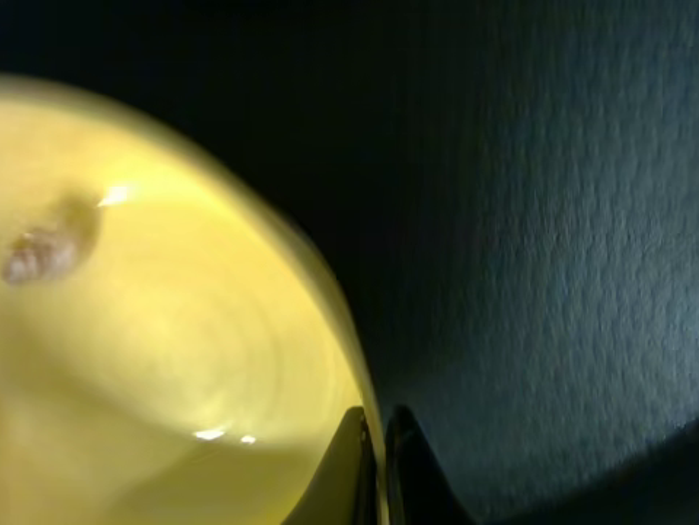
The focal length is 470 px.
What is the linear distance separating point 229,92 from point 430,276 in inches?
2.62

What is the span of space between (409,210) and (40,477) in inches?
4.67

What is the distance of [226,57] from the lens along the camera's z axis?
114 mm

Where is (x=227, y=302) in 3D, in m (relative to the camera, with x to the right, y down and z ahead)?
(-0.030, 0.010, 0.119)

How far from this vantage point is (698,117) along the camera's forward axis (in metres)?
0.108

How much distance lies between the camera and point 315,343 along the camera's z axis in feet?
0.394

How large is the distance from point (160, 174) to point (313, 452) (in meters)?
0.079

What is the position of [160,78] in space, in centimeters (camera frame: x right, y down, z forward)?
(-4.5, -4.4, 11.6)

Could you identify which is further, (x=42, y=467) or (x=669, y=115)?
(x=42, y=467)

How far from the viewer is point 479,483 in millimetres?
130

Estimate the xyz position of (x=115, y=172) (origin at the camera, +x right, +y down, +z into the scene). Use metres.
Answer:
(-0.055, -0.021, 0.115)

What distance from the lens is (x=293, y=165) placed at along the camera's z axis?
0.386 feet

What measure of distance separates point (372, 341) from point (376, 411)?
19 mm

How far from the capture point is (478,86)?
0.111 metres

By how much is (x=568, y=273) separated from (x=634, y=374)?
0.112 feet

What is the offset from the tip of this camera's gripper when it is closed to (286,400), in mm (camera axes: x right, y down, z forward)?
(-22, 2, 29)

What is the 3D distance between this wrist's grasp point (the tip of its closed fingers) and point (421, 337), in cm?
3.4

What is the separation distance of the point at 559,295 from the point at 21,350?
13.9 cm

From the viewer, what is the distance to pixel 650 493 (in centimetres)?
12.6

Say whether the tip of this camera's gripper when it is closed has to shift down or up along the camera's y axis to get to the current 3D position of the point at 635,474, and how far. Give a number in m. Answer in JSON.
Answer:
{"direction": "down", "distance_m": 0.026}

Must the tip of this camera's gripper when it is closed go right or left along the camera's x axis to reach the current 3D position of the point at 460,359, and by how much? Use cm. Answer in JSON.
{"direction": "right", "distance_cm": 2.4}

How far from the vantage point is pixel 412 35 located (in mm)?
110

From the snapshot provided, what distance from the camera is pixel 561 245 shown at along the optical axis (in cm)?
11.7
